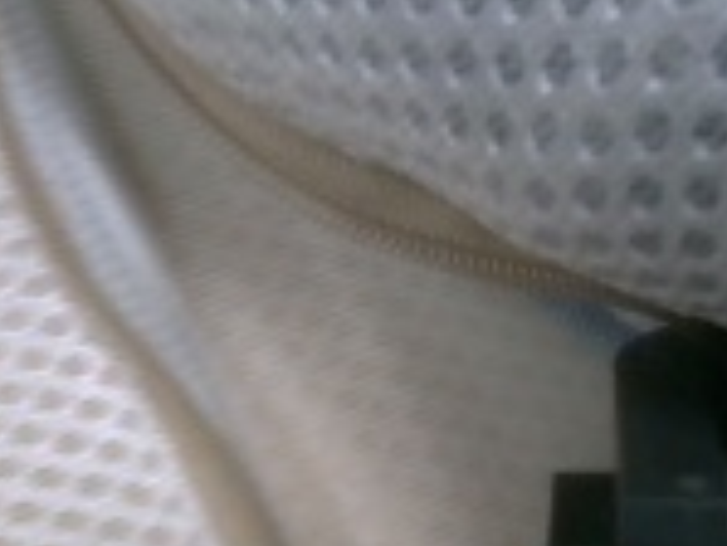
Prompt: Measure how far the surface at x=700, y=75 and the surface at x=563, y=119 are from each other. [meters]
Response: about 0.016 m

Prompt: Depth to the surface at x=700, y=75, please. [meters]
Response: about 0.089 m

Prompt: Please determine how far apart the surface at x=641, y=119 and the surface at x=680, y=163 are. [meters]
Response: about 0.008 m

Prompt: camera to the surface at x=617, y=236 distance pls
[meters]
Response: about 0.091 m

Prompt: How far is the surface at x=563, y=119 from where the picture was taken (meters)?
Response: about 0.101 m

Prompt: depth from camera for the surface at x=680, y=163
[meters]
Response: about 0.089 m

Prompt: How far off is the surface at x=641, y=119 from whoever took this picture (meters)?
Response: about 0.094 m

